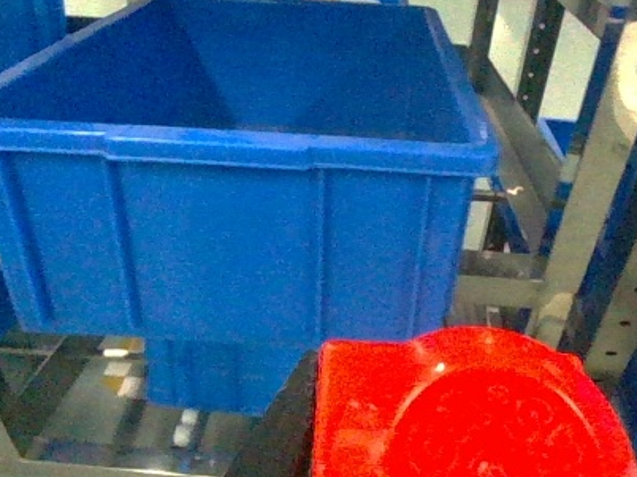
Prompt: whats closer to the camera the point at column 165, row 286 or the point at column 463, row 354
Tell me briefly.
Response: Should be the point at column 463, row 354.

Prompt: Camera-to-point at column 186, row 208 range? (Unit: centimetres) Tell me briefly.
Response: Somewhere near 41.7 centimeters.

Prompt: Is it more than 10 centimeters from the camera to the point at column 444, row 352? Yes or no?
Response: no

Prompt: Are the camera and the point at column 286, row 125 less than 40 centimeters apart? Yes or no?
Response: no

Prompt: If you measured straight from the point at column 411, row 203 to the point at column 444, row 352 with a ruler, what would you get? (Unit: centimetres) Tell me briefly.
Response: Close to 33.8 centimeters.

Prompt: The point at column 243, row 211 is how far from the camera? (Unit: centimetres) Tell me briefly.
Response: Roughly 41.5 centimeters from the viewpoint.

Prompt: Tell me the distance from the viewpoint to the point at column 411, row 203. (Unit: centimetres) Tell me briefly.
Response: I'd estimate 40.3 centimeters.

